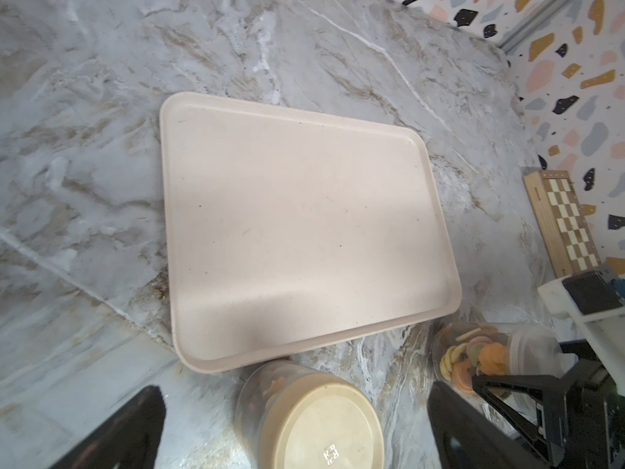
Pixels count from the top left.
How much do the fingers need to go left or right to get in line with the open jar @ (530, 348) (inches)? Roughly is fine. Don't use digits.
nine inches right
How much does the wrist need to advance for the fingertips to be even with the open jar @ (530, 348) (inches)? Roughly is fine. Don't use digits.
five inches
